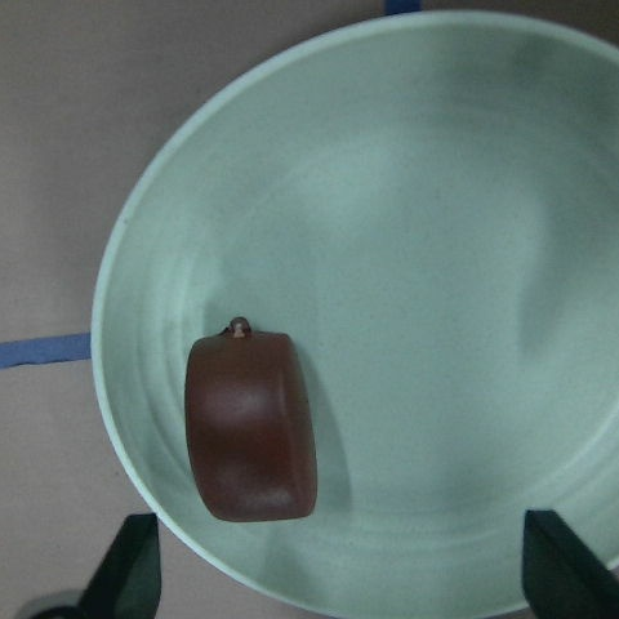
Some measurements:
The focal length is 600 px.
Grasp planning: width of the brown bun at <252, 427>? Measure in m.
0.037
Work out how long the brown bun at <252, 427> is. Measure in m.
0.063
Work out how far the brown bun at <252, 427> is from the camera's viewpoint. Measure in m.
0.169
